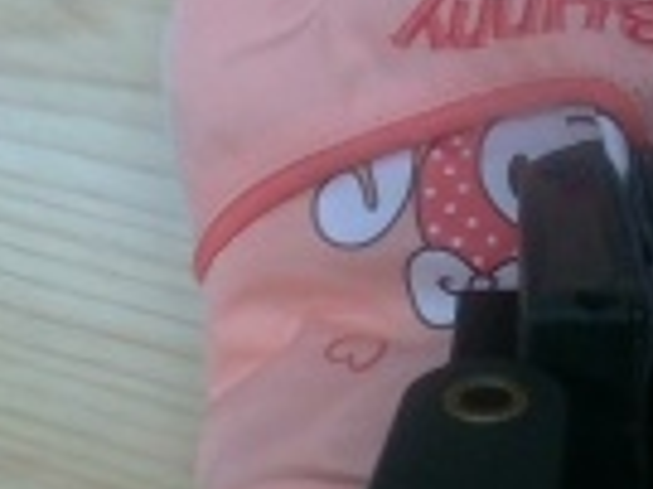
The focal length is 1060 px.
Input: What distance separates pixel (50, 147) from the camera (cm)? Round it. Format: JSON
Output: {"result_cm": 16}
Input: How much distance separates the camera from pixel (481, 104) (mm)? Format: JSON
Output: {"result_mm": 119}
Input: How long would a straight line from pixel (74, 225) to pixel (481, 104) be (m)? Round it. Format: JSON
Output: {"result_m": 0.07}
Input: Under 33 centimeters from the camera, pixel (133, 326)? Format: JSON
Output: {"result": true}
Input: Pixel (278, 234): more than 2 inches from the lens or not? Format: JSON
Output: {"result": true}
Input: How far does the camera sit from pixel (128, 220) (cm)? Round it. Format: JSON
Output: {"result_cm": 16}
